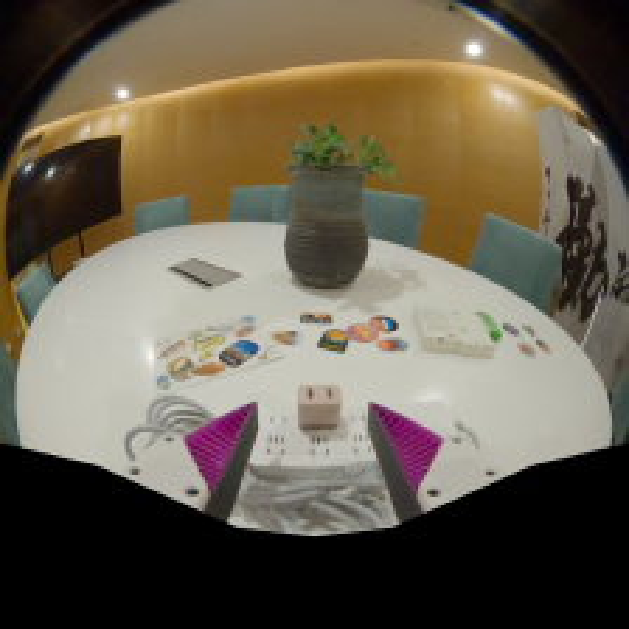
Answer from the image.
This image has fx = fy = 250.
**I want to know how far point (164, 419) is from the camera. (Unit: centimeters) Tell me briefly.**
Around 21.3 centimeters.

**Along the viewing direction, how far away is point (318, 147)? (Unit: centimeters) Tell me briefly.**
About 38.3 centimeters from the camera.

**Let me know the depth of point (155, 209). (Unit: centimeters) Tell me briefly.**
Depth: 144.6 centimeters.

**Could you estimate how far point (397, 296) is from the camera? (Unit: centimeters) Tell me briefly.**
56.3 centimeters.

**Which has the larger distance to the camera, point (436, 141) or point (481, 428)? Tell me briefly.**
Farther: point (436, 141)

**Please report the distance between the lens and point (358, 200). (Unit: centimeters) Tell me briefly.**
48.2 centimeters or so.

